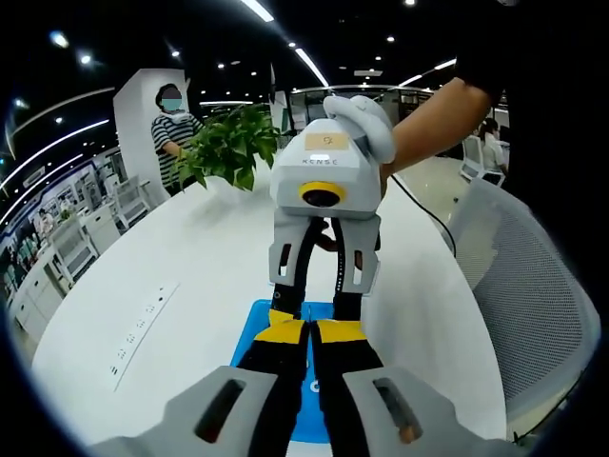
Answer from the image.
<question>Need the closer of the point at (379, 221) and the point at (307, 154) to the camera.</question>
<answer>The point at (307, 154)</answer>
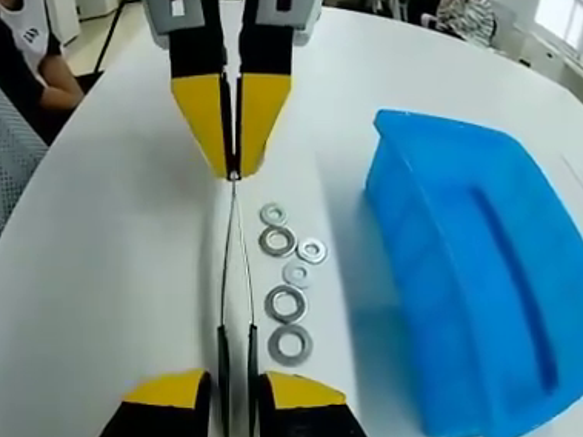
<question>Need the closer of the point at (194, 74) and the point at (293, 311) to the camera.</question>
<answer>The point at (194, 74)</answer>
